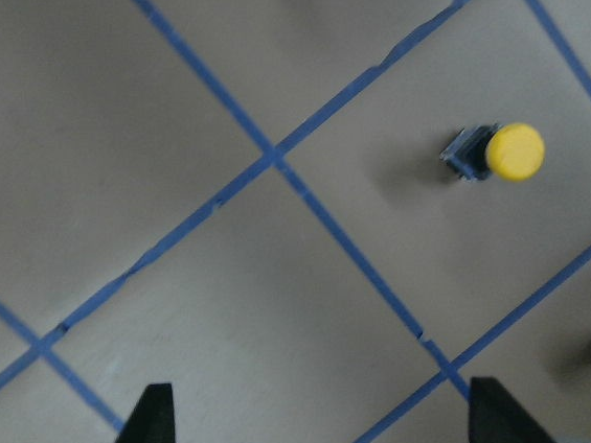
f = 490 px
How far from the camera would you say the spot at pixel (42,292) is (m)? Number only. 0.370
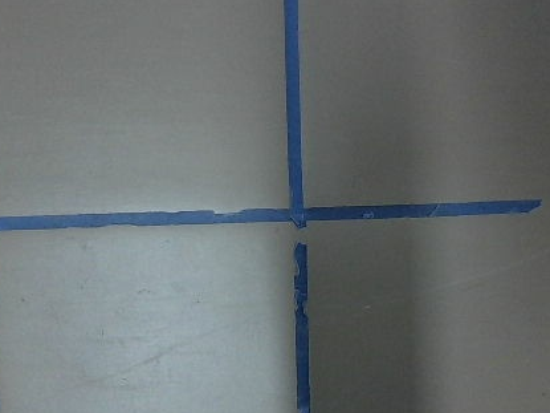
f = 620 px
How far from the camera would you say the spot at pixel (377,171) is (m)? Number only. 0.457
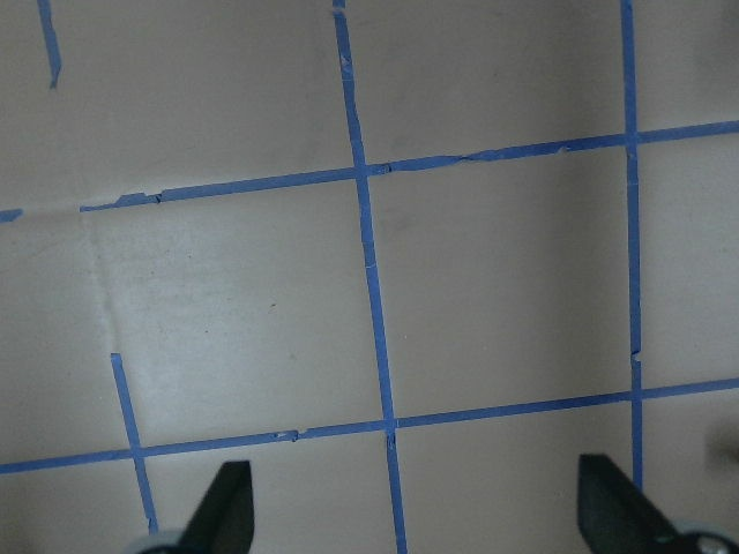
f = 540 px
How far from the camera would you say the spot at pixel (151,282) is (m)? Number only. 0.492
